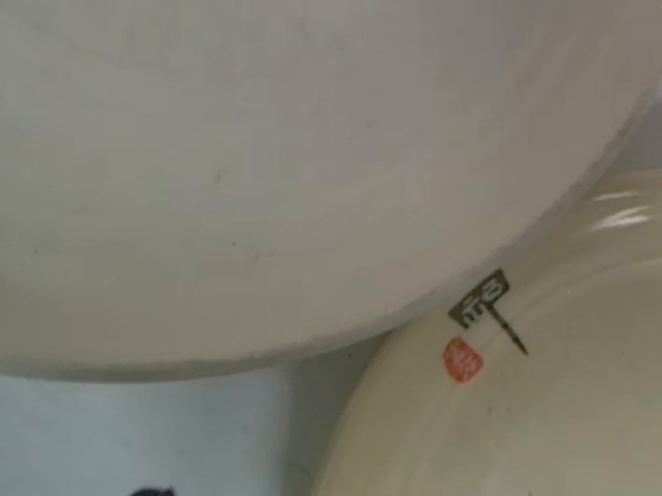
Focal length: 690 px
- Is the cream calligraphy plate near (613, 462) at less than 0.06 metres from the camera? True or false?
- false
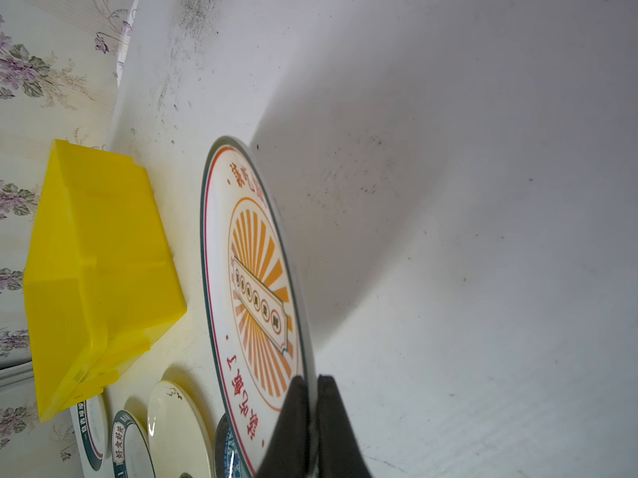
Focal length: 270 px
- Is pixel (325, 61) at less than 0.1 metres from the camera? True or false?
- false
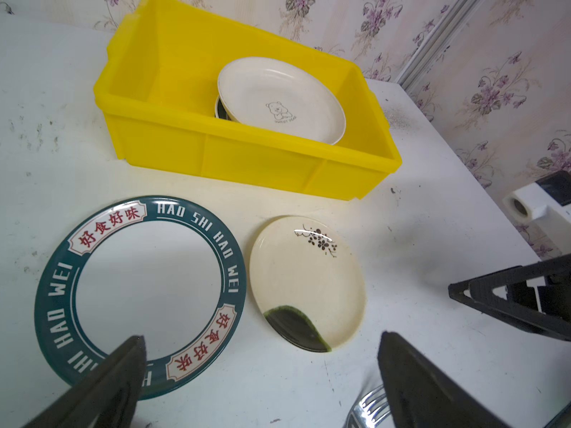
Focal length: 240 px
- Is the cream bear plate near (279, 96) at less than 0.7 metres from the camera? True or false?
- true
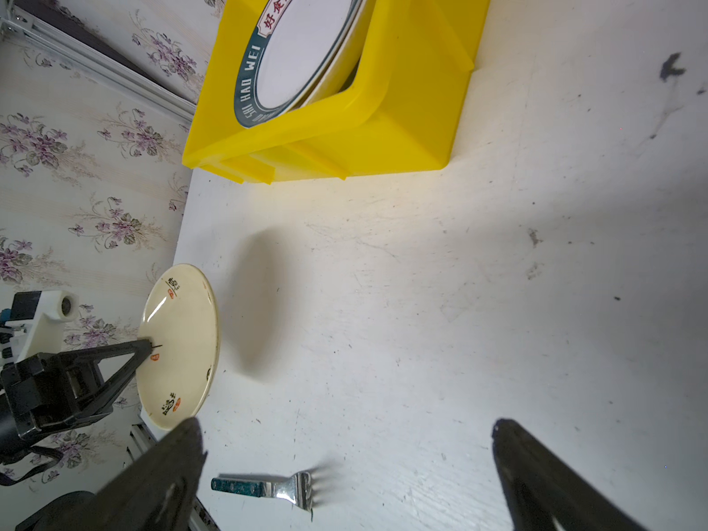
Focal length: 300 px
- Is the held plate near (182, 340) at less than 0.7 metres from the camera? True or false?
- true
